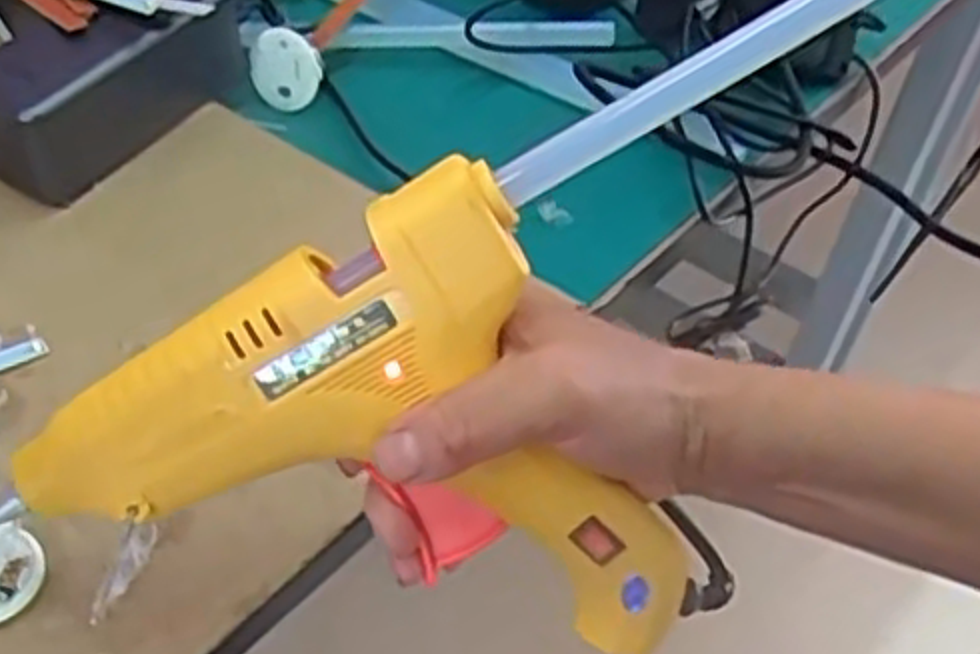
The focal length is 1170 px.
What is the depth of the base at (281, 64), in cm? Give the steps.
Opposite edges: (286, 27), (286, 113)
Actual size ≈ 4.3 cm
Apparent size = 113 − 27 = 86 px
Depth = focal length × actual size / apparent size = 1170 × 4.3 / 86 = 58.5 cm
